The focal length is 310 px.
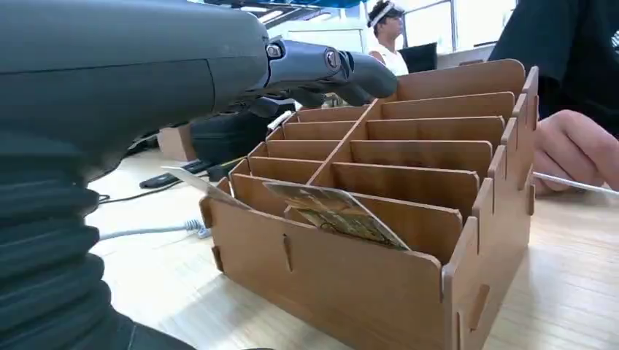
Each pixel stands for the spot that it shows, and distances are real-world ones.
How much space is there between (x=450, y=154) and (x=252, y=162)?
15.2 cm

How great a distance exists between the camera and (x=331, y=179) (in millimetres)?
192

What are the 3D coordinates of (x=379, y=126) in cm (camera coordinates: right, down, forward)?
(4.4, -3.4, 21.3)

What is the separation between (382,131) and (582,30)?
488mm

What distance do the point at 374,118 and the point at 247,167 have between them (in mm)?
110

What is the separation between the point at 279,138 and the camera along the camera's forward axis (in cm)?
27.7

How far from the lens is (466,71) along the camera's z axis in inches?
8.31

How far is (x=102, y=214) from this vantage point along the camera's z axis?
1.548ft

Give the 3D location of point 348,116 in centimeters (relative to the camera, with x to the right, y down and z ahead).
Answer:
(2.7, -4.8, 25.1)

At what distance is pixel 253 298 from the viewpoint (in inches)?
8.49

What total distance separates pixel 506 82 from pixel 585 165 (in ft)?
0.361

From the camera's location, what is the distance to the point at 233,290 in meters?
0.229

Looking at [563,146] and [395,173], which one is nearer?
[395,173]

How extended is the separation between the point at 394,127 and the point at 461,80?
0.198 ft

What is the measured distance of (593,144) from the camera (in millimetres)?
228

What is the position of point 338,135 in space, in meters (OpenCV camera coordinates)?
(0.018, -0.032, 0.243)

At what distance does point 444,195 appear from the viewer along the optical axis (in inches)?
5.75

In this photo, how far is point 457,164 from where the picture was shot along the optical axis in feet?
0.533

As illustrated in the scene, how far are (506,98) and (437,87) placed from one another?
5.8cm
